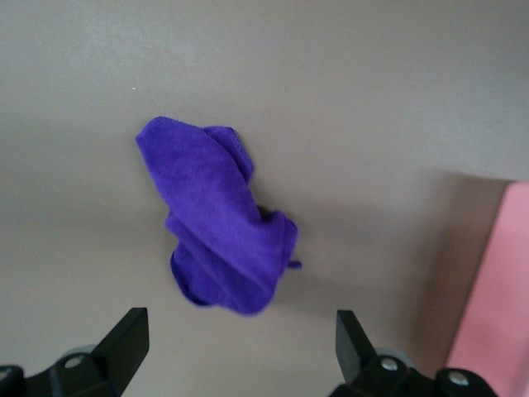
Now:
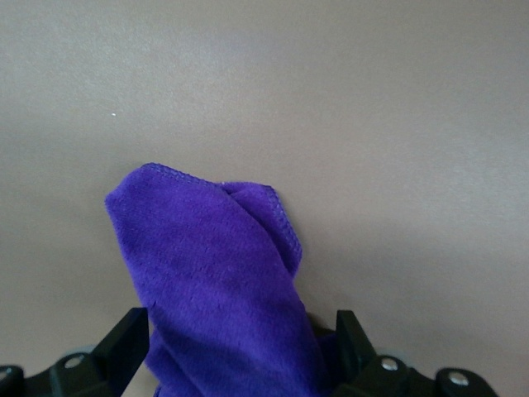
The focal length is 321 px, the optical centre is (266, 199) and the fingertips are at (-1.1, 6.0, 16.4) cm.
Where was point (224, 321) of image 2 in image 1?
[205, 196]
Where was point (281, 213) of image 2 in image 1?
[238, 143]
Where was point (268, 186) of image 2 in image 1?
[229, 127]
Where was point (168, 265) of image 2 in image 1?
[174, 172]
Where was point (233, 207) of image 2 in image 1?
[208, 139]
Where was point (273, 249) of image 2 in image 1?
[232, 161]
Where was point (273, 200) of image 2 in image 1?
[232, 135]
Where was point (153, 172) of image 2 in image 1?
[161, 121]
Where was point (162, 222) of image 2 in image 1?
[169, 150]
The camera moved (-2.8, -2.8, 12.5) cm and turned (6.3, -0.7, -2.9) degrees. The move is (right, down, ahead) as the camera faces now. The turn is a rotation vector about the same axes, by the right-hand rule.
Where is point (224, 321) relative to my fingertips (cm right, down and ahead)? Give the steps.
Match in image 1: (205, 196)
Lens distortion: small
Without the rotation = (205, 196) rotated by (-6.3, 0.7, 2.9) degrees = (208, 228)
Disparity in y = 228 - 321 = -93 px
Pixels from centre = 228 - 199 = 29 px
Depth = (focal length * move down - pixels from centre * move ahead) / disparity = (321 * (-2.8) - 29 * 12.5) / (-93) = (-898.8 - 362.5) / (-93) = -1261.3 / (-93) = 13.6 cm
Right of the camera = (x - centre x) * depth / focal length = (224 - 266) * 13.6 / 321 = -1.8 cm
Down from the camera = (y - centre y) * depth / focal length = (321 - 199) * 13.6 / 321 = 5.2 cm
From the fingertips = (right, down, depth) - fingertips = (-1.8, 5.2, 13.6) - (-1.1, 6.0, 16.4) = (-0.7, -0.8, -2.8) cm
Between the fingers? maybe
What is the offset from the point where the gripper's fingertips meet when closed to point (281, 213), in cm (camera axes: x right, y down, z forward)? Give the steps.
Match in image 1: (238, 143)
Lens distortion: small
Without the rotation = (238, 143) rotated by (-6.3, 0.7, 2.9) degrees = (244, 178)
Disparity in x = 244 - 281 = -37 px
Pixels from centre = 244 - 266 = -22 px
Depth = (focal length * move right - pixels from centre * move ahead) / disparity = (321 * (-2.8) - (-22) * 12.5) / (-37) = (-898.8 - (-275)) / (-37) = -623.8 / (-37) = 16.9 cm
Right of the camera = (x - centre x) * depth / focal length = (281 - 266) * 16.9 / 321 = 0.8 cm
Down from the camera = (y - centre y) * depth / focal length = (213 - 199) * 16.9 / 321 = 0.7 cm
From the fingertips = (right, down, depth) - fingertips = (0.8, 0.7, 16.9) - (-1.1, 6.0, 16.4) = (1.9, -5.3, 0.5) cm
Between the fingers? no
